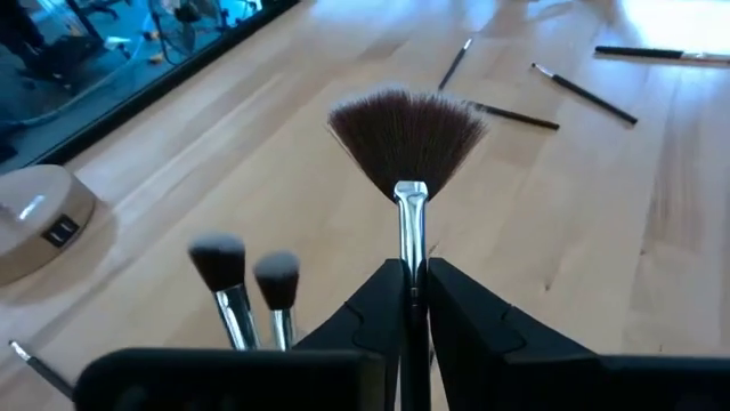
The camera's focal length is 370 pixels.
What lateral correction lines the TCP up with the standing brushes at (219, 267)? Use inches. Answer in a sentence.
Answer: The left/right gap between the gripper fingers and the standing brushes at (219, 267) measures 3.0 inches left.
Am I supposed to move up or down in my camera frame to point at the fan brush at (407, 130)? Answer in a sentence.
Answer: To point right at the fan brush at (407, 130), the image-frame shift for the gripper is up.
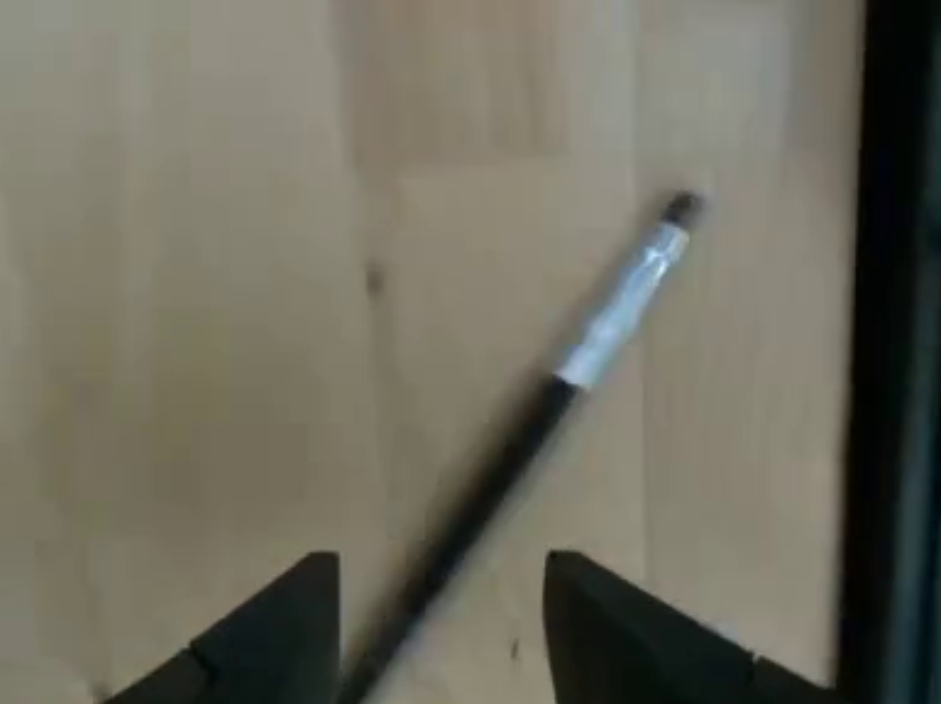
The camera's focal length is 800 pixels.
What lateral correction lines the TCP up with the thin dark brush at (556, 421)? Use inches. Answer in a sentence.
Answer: The left/right gap between the gripper fingers and the thin dark brush at (556, 421) measures 0.9 inches right.
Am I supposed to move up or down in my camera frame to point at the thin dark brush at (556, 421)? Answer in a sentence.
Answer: To point right at the thin dark brush at (556, 421), the image-frame shift for the gripper is up.
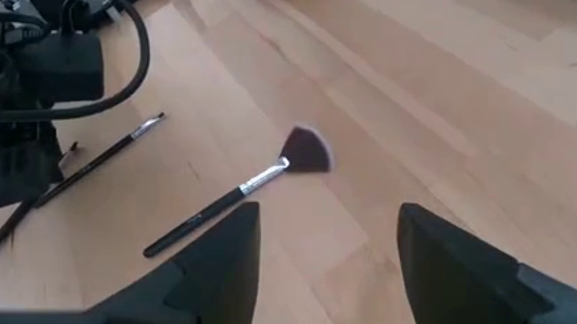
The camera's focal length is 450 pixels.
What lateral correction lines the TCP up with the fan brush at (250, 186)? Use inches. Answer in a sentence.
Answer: The left/right gap between the gripper fingers and the fan brush at (250, 186) measures 1.5 inches left.
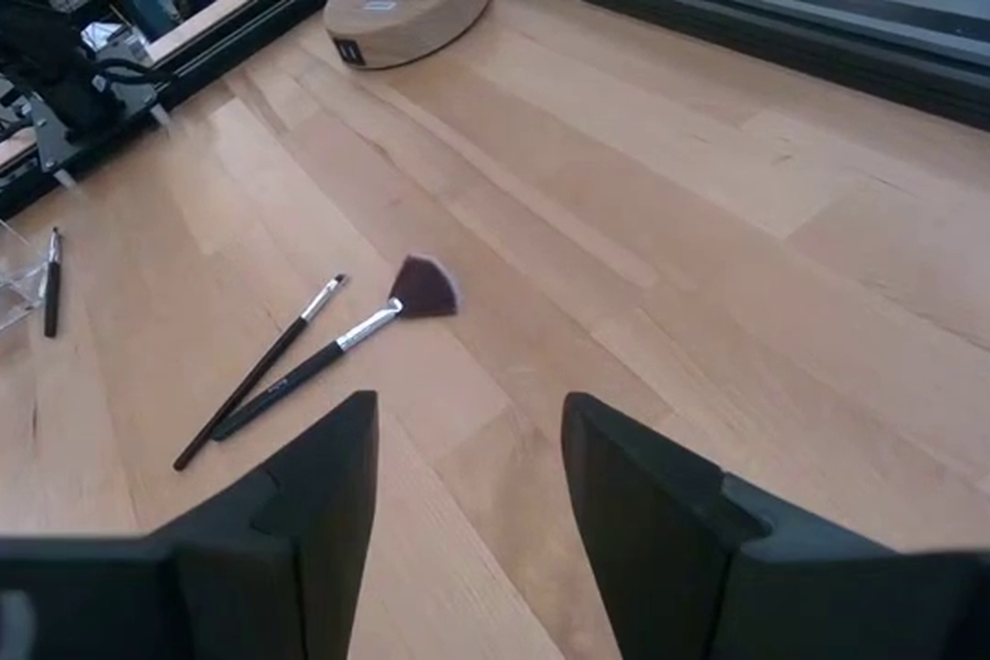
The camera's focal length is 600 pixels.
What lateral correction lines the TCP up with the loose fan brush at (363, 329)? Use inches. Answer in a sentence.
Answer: The left/right gap between the gripper fingers and the loose fan brush at (363, 329) measures 1.5 inches left.
